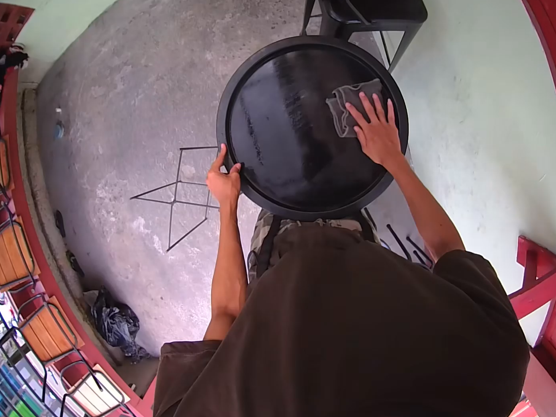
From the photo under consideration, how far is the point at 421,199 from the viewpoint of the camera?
1.313ft

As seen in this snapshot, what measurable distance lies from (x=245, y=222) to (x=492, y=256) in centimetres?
126.2

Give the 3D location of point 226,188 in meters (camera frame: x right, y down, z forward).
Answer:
(-0.111, -0.044, 0.522)

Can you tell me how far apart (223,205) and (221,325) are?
9.86 inches

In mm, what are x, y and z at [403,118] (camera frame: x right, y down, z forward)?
(302, -224, 515)

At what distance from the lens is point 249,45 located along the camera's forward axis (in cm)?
117.6

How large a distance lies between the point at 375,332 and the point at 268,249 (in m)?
0.343

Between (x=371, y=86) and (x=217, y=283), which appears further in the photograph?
(x=371, y=86)

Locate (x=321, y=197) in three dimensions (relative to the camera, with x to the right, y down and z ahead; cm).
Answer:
(11.9, -2.9, 66.0)

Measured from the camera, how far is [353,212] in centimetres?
59.3

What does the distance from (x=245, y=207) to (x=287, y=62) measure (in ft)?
4.459

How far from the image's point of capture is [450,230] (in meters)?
0.343

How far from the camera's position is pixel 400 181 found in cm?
45.4

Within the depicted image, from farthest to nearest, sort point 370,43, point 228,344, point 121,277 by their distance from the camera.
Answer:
point 121,277 → point 370,43 → point 228,344

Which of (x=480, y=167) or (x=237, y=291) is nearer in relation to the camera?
(x=237, y=291)

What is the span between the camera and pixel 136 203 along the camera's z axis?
1.537m

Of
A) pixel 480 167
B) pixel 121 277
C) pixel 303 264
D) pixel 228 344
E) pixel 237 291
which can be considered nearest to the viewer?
pixel 228 344

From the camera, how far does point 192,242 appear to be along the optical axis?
1.563m

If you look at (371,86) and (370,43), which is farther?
(370,43)

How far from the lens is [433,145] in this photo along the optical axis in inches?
36.34

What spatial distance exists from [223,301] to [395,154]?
1.484ft

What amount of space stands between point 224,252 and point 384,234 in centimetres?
109.4

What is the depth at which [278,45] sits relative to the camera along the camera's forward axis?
50.2 cm
